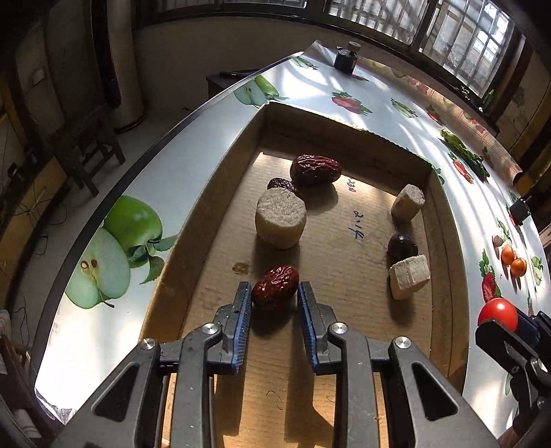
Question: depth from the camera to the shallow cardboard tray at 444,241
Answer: 0.152 m.

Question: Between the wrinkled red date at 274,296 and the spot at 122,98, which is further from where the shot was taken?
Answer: The spot at 122,98.

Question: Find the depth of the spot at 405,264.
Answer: 0.126 m.

